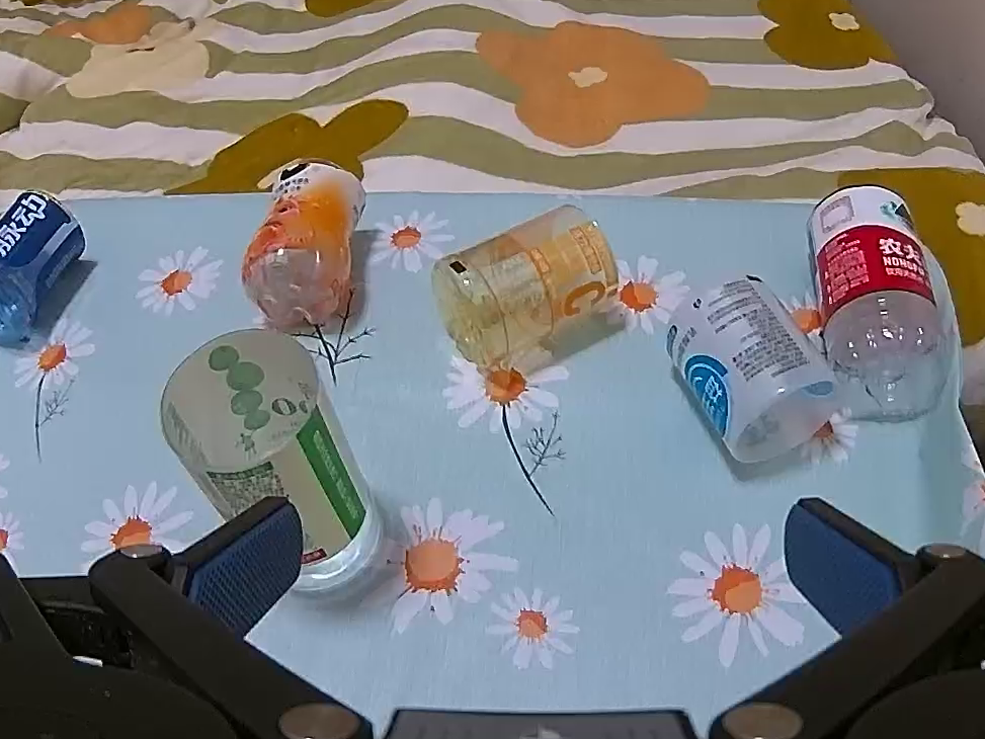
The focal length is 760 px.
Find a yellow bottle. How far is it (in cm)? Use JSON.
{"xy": [512, 291], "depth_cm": 36.0}
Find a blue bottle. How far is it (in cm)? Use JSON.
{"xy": [0, 285], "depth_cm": 37.9}
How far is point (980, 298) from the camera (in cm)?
51.5
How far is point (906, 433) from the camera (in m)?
0.36
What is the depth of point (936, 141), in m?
0.76
